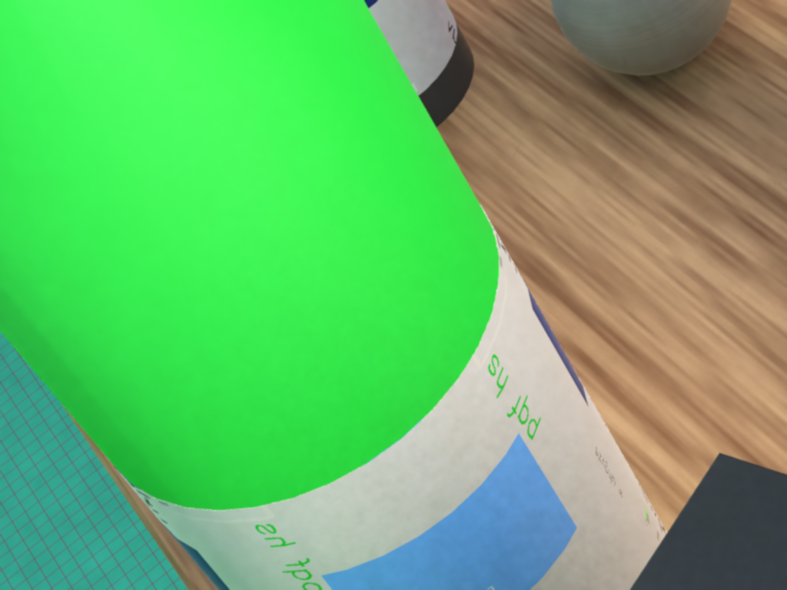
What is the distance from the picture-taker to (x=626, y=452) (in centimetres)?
56.2

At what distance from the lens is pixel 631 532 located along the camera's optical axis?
44.3 cm

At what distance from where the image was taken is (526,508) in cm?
40.7

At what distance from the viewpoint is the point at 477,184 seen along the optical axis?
25.92 inches

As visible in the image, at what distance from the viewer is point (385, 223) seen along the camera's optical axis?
0.360 metres

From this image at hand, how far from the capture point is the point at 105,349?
354 mm

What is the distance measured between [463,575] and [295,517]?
0.040 metres

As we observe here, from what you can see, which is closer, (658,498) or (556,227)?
(658,498)

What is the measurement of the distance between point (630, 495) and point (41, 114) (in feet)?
0.578

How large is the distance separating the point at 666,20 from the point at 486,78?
8.8 cm

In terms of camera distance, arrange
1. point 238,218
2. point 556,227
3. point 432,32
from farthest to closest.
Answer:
1. point 432,32
2. point 556,227
3. point 238,218

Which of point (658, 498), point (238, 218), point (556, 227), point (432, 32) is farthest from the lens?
point (432, 32)

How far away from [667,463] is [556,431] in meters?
0.147

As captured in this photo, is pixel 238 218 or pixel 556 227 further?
pixel 556 227

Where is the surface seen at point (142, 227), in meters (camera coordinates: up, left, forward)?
(0.011, 0.040, 0.333)

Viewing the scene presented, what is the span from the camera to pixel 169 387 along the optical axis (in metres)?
0.359

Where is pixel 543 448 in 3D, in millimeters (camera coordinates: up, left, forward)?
(-30, -29, 408)

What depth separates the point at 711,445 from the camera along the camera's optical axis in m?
0.551

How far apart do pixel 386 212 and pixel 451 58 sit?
330 mm

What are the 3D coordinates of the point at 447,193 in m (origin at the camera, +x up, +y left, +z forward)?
(0.018, -0.010, 0.379)

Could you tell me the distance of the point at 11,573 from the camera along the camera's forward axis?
6.010 feet

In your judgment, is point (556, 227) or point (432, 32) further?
point (432, 32)

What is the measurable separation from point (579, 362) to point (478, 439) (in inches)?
7.97
